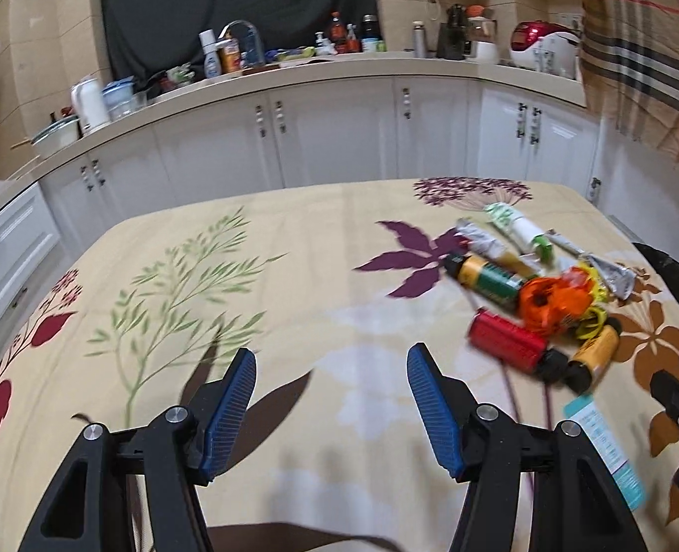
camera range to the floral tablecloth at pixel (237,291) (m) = 0.252
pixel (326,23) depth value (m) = 1.163
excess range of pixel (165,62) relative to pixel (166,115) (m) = 0.280
